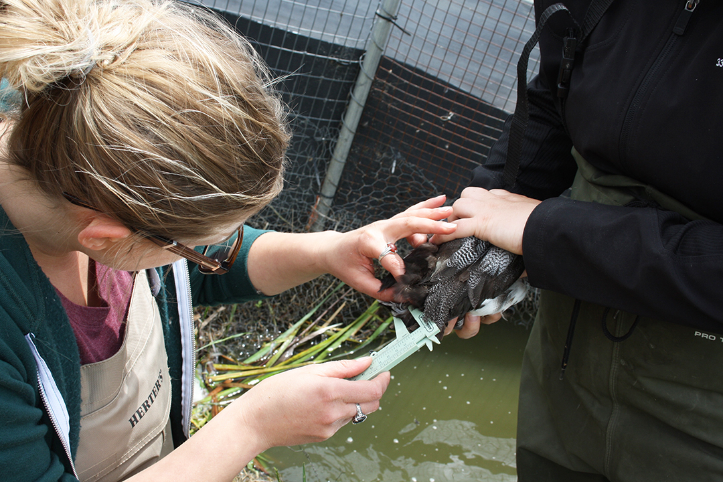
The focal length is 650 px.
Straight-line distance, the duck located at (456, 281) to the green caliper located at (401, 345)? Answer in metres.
0.090
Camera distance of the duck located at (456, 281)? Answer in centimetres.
69.3
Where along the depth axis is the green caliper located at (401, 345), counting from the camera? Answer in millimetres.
683
